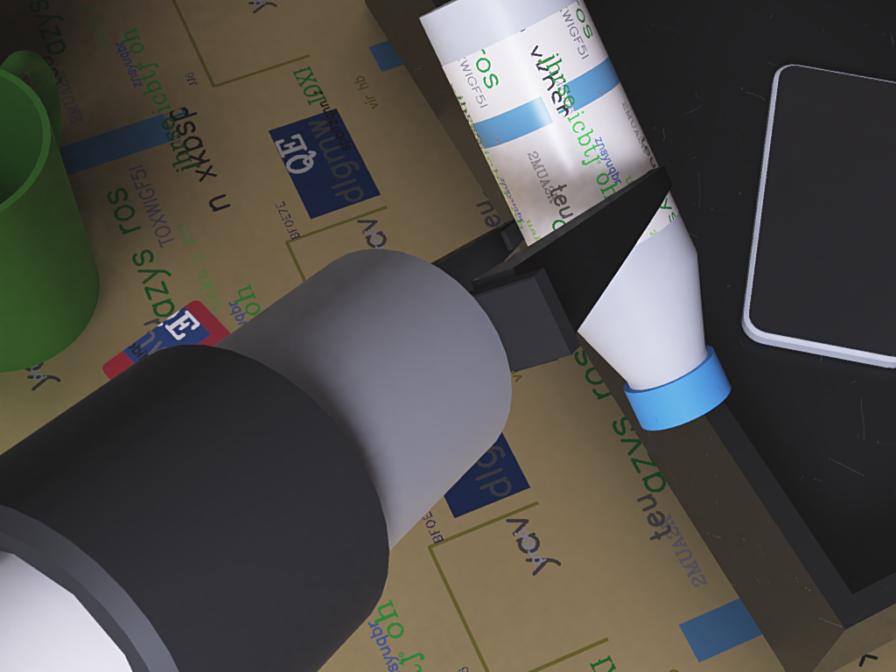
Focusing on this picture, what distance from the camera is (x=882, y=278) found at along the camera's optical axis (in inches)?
27.38

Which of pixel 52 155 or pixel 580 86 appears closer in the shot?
pixel 580 86

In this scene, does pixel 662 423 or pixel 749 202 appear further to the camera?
pixel 749 202

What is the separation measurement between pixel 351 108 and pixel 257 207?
0.240 ft

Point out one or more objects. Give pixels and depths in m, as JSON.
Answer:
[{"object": "bottle", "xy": [572, 163], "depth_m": 0.430}]

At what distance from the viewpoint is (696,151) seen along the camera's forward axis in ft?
2.421

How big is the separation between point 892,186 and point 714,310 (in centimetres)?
10.9

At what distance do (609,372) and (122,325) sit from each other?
0.218 meters

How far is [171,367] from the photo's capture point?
0.300 metres

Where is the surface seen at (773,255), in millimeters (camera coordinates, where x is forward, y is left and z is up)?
(700, -149, 37)

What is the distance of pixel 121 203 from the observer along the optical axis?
28.25 inches

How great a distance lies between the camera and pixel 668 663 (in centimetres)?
61.6

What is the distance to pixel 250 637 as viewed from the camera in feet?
0.880

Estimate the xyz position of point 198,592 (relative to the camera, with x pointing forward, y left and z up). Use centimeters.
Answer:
(26.0, 4.3, -4.4)

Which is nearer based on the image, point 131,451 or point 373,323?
point 131,451

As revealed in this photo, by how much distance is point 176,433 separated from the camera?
279 millimetres

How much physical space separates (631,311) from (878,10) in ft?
1.362

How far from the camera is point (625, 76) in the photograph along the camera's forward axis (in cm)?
75.9
